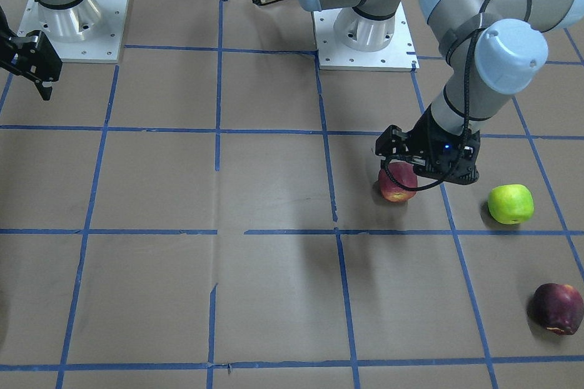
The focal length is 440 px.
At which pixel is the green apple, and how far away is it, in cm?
(508, 204), 84.0 cm
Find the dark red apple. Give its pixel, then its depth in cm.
(559, 308), 74.6 cm
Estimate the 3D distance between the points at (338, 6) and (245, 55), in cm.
25.3
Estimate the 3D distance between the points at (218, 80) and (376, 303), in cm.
59.9
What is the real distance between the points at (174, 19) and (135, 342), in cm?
79.2
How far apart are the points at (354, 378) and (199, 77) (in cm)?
71.2
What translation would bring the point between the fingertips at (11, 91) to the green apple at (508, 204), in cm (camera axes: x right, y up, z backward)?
80.8, -17.0, -27.2
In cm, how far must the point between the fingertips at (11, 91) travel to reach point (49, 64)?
10.0
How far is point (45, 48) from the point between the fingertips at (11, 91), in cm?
10.9
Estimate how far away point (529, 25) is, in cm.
50.2
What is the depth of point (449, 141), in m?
0.616
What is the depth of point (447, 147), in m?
0.613
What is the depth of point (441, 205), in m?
0.903
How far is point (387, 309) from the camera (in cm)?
79.8
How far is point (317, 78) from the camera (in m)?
1.061
